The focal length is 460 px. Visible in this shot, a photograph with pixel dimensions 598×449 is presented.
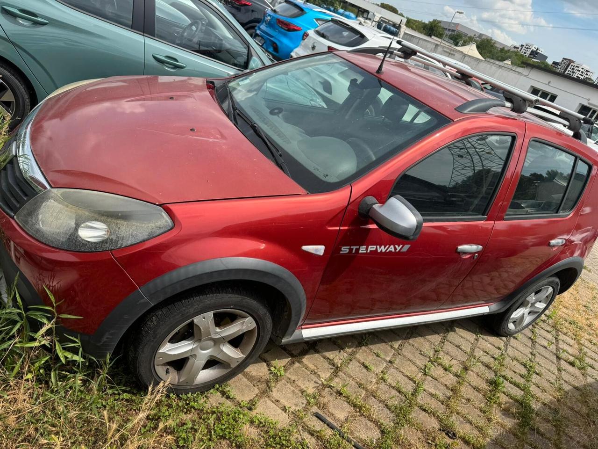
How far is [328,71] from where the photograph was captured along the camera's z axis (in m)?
3.38

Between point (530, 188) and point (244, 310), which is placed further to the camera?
point (530, 188)

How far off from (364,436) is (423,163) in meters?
1.63

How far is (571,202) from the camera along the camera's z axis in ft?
12.0

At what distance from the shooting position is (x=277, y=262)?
88.8 inches

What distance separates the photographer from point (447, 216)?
2.84m

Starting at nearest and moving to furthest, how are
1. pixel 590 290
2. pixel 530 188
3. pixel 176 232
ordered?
1. pixel 176 232
2. pixel 530 188
3. pixel 590 290

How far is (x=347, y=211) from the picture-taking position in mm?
2387

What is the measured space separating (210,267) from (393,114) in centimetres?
151

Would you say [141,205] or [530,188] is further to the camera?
[530,188]

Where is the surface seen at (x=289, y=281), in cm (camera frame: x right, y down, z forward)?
(-5, 29, 233)

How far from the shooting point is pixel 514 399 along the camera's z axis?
11.5 ft

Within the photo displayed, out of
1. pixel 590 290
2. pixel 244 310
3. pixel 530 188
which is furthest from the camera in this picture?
pixel 590 290

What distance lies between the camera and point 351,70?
130 inches

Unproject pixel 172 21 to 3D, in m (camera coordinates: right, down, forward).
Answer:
(-1.30, -2.08, 4.75)

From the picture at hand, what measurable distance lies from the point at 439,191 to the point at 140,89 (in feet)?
6.63

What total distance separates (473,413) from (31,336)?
2.82m

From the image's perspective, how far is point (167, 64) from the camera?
4598 mm

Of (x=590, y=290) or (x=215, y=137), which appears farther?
(x=590, y=290)

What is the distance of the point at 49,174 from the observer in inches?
83.3

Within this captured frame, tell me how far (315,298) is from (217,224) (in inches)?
31.8

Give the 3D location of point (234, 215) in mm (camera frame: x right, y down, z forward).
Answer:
(-293, -39, 2100)

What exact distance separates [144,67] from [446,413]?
401 centimetres
